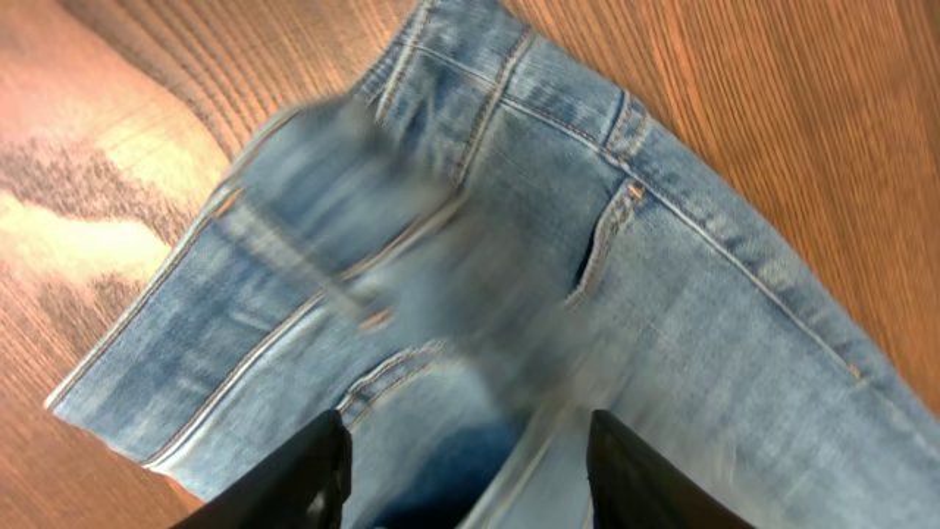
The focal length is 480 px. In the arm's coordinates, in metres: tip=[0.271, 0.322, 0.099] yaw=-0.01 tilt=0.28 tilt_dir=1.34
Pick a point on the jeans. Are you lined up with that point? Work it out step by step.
Jeans: pixel (467, 266)
Going straight down, the gripper lands at: (452, 298)
Gap right in the image ≈ 0.006 m
Gap up in the image ≈ 0.014 m
Image right, in the arm's axes = (cos(yaw), sin(yaw)) = (cos(-0.01), sin(-0.01)) = (1.000, -0.010)
Image up, in the arm's axes = (-sin(yaw), cos(yaw)) = (0.010, 1.000)
Move = gap right · image right + gap up · image up = 0.006 · (1.000, -0.010) + 0.014 · (0.010, 1.000) = (0.006, 0.014) m
New position = tip + move = (0.271, 0.322) + (0.006, 0.014) = (0.277, 0.336) m
Distance to move = √(0.006² + 0.014²) = 0.015 m
Lined up (within 0.02 m)? 0.015 < 0.02, so yes
